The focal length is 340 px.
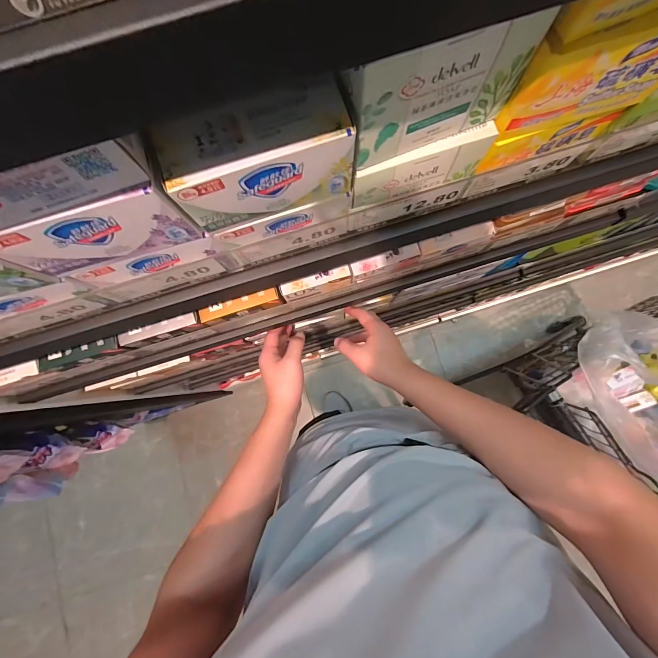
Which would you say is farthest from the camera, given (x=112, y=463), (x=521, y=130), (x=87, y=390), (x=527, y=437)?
(x=112, y=463)

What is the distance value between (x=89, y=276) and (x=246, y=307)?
20.0 centimetres

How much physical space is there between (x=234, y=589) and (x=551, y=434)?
15.15 inches

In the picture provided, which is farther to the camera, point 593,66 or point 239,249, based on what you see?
point 239,249

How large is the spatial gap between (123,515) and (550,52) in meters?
1.966

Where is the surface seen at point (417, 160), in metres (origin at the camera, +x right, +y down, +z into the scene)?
(0.056, -0.107, 0.217)

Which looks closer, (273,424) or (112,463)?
(273,424)

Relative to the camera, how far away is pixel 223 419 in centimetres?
163.2

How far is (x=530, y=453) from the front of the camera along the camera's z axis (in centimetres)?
36.1

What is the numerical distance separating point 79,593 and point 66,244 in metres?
1.934

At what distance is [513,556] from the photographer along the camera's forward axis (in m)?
0.288

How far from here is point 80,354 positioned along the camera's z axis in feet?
1.380

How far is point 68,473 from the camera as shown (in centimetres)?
90.8

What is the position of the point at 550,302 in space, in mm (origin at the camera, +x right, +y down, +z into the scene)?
(1036, -123, 1594)

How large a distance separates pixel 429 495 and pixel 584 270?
5.056ft

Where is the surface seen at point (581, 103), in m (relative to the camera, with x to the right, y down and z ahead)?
(0.154, -0.137, 0.208)

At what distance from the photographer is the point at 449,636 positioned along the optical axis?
8.87 inches

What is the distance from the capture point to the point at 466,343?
153.5 cm

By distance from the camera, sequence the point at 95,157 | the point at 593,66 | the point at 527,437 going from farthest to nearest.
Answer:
the point at 527,437 → the point at 593,66 → the point at 95,157

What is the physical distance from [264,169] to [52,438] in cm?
72.6

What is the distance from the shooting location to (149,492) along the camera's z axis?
5.186ft

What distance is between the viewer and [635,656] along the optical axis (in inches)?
9.21

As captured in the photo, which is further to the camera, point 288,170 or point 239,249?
point 239,249
